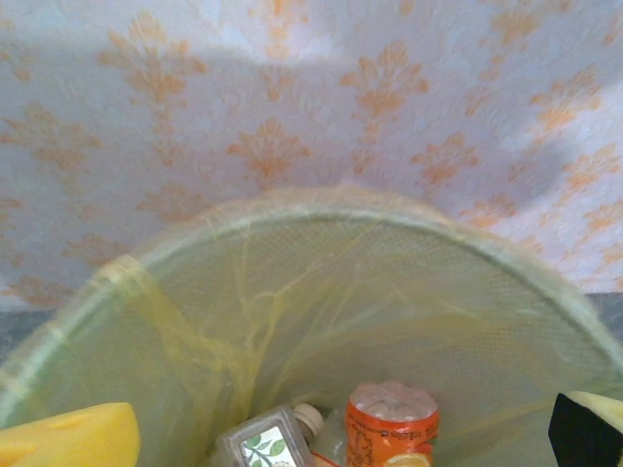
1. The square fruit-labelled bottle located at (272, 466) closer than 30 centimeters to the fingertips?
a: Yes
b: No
a
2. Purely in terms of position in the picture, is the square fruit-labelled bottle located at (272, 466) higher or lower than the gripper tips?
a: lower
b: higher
a
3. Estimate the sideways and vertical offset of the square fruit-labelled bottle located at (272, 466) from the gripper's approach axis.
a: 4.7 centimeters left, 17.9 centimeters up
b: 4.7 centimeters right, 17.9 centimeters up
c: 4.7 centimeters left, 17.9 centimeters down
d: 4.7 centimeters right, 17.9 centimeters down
c
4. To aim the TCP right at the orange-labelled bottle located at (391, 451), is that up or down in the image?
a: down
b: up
a
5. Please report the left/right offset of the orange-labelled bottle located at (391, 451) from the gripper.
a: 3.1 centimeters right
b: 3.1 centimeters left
a
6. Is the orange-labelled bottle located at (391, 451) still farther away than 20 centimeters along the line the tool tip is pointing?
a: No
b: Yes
a
